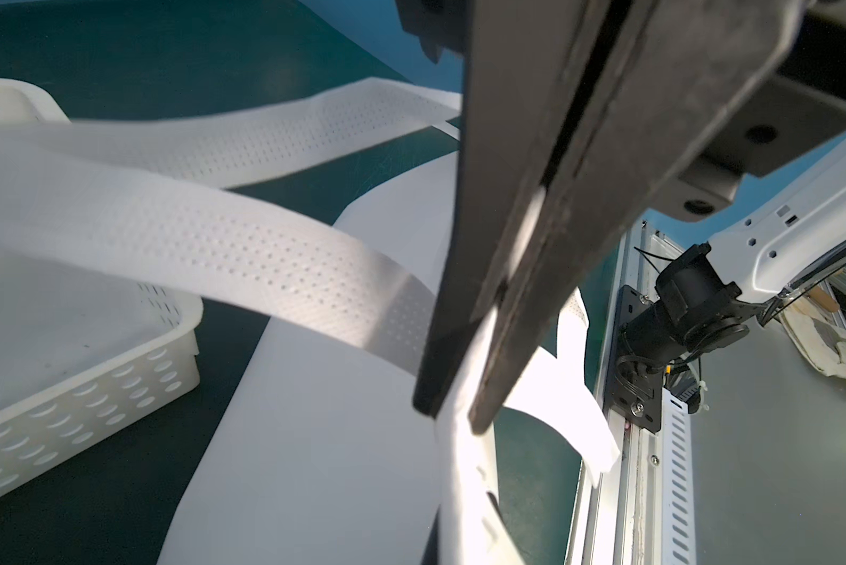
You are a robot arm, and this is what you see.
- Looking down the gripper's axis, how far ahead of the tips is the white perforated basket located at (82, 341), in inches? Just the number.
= 5.1
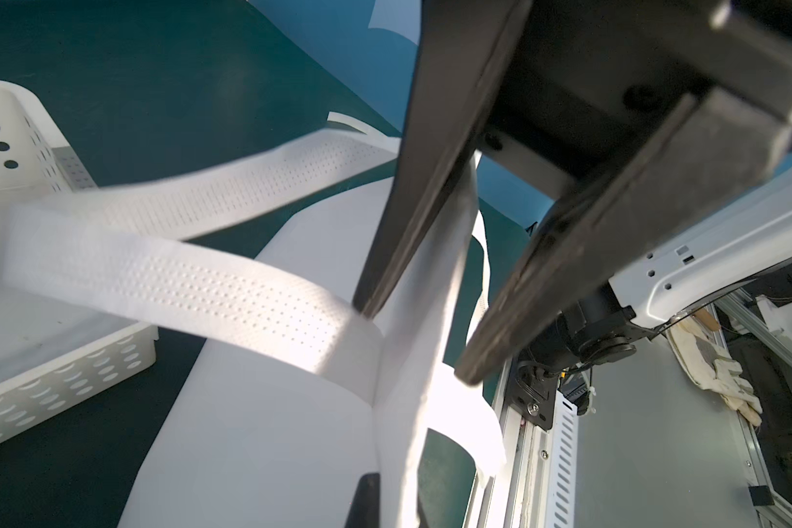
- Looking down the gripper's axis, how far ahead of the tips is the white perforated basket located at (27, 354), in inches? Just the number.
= 4.7
